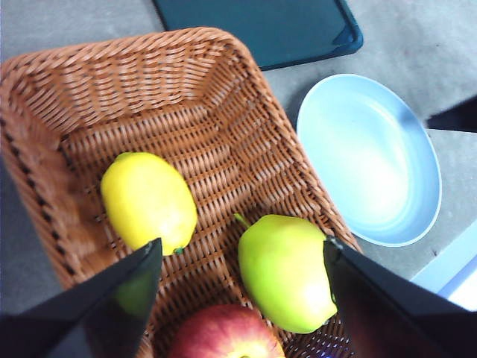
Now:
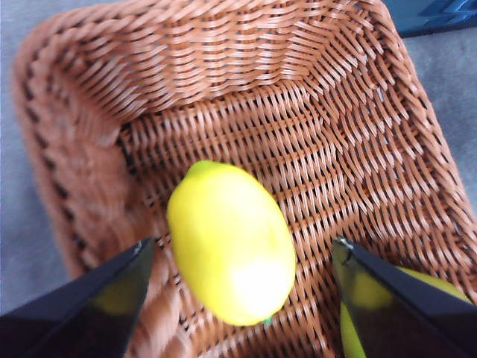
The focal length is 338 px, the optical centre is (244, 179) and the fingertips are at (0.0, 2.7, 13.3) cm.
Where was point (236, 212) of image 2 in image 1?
[150, 179]
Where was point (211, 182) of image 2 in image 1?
[131, 162]
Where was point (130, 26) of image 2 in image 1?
[64, 63]
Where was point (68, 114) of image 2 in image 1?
[24, 123]
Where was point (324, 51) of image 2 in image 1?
[210, 78]
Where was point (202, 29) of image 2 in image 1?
[117, 64]
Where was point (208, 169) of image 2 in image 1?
[129, 156]
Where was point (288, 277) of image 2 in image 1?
[191, 223]
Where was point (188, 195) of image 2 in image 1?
[115, 172]
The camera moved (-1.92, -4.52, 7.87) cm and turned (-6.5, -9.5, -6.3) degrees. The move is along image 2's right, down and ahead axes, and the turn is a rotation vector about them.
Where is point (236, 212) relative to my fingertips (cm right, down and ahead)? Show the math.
In image 1: (150, 179)
Lens distortion: small
Corrected for the turn = (150, 179) rotated by (6.5, 9.5, 6.3) degrees = (210, 134)
Shift in y = 134 − 212 = -78 px
Pixels from centre = 134 − 179 = -45 px
Depth = (focal length × move down − pixels from centre × move ahead) ÷ shift = (338 × (-4.52) − (-45) × 7.87) ÷ (-78) = (-1527.76 − (-354.15)) ÷ (-78) = -1173.61 ÷ (-78) = 15.0 cm
Right of the camera = (x − centre x) × depth ÷ focal length = (236 − 244) × 15.0 ÷ 338 = -0.4 cm
Down from the camera = (y − centre y) × depth ÷ focal length = (212 − 179) × 15.0 ÷ 338 = 1.5 cm
From the fingertips = (right, down, depth) − fingertips = (-0.4, 1.5, 15.0) − (0.0, 2.7, 13.3) = (-0.4, -1.2, 1.7) cm
Between the fingers? no
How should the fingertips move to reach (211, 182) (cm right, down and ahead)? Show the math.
In image 1: (131, 162)
Lens distortion: small
Corrected for the turn = (131, 162) rotated by (6.5, 9.5, 6.3) degrees = (194, 116)
Shift in y = 116 − 182 = -66 px
Pixels from centre = 116 − 179 = -63 px
Depth = (focal length × move down − pixels from centre × move ahead) ÷ shift = (338 × (-4.52) − (-63) × 7.87) ÷ (-66) = (-1527.76 − (-495.81)) ÷ (-66) = -1031.95 ÷ (-66) = 15.6 cm
Right of the camera = (x − centre x) × depth ÷ focal length = (211 − 244) × 15.6 ÷ 338 = -1.5 cm
Down from the camera = (y − centre y) × depth ÷ focal length = (182 − 179) × 15.6 ÷ 338 = 0.1 cm
From the fingertips = (right, down, depth) − fingertips = (-1.5, 0.1, 15.6) − (0.0, 2.7, 13.3) = (-1.5, -2.6, 2.3) cm
Between the fingers? no
